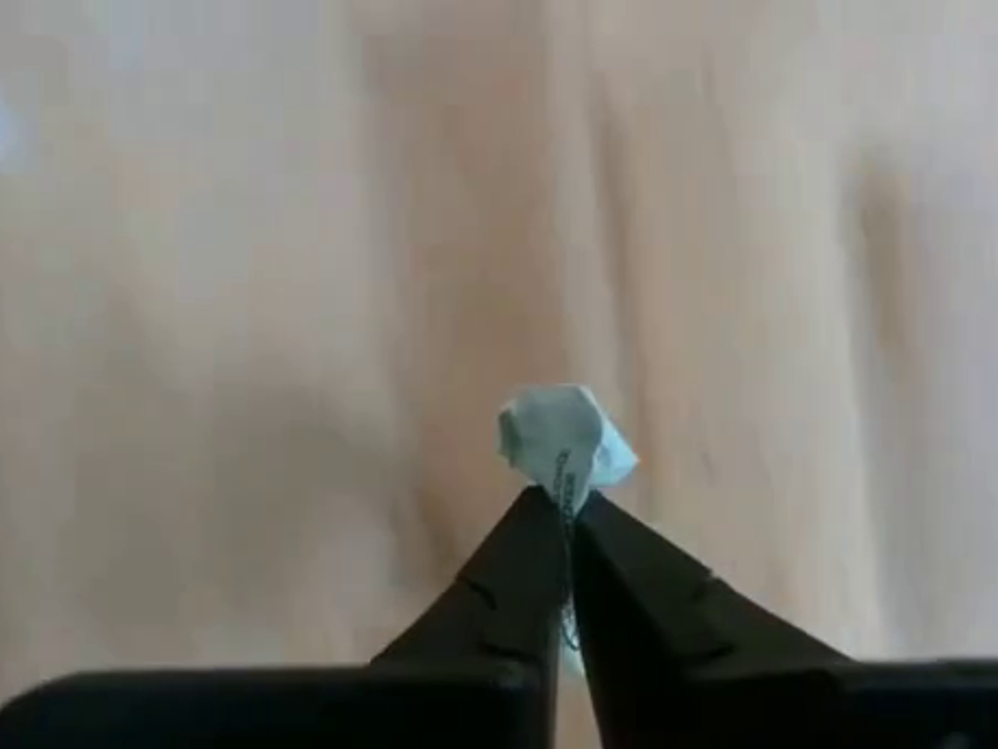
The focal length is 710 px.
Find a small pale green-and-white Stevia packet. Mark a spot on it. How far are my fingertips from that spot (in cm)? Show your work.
Where the fingertips would meet: pixel (573, 515), depth ~ 10.9 cm
Small pale green-and-white Stevia packet: pixel (563, 443), depth ~ 11.7 cm
Forward = object depth - fingertip depth = 11.7 - 10.9 = 0.8 cm
Right of the fingertips ~ -0.1 cm
Down from the fingertips ~ -1.1 cm
Distance = sqrt(forward**2 + right**2 + down**2) = sqrt(0.8**2 + (-0.1)**2 + (-1.1)**2) = 1.4 cm
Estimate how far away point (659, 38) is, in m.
0.128
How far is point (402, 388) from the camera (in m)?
0.131
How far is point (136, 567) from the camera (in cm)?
13.1
